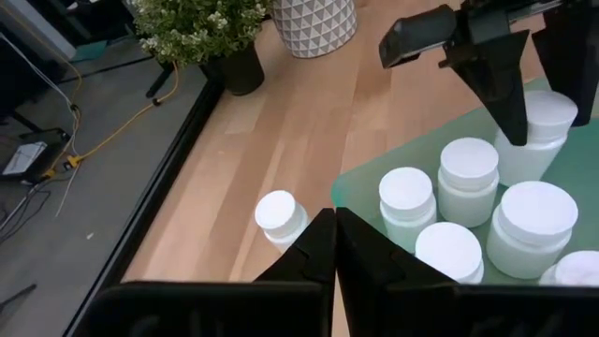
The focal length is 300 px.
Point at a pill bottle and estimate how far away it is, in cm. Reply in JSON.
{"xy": [535, 214], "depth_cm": 16.7}
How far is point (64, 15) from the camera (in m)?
3.44
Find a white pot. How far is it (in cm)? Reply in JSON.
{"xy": [314, 22], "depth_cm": 43.9}
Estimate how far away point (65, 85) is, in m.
3.55
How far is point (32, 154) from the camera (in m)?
2.41
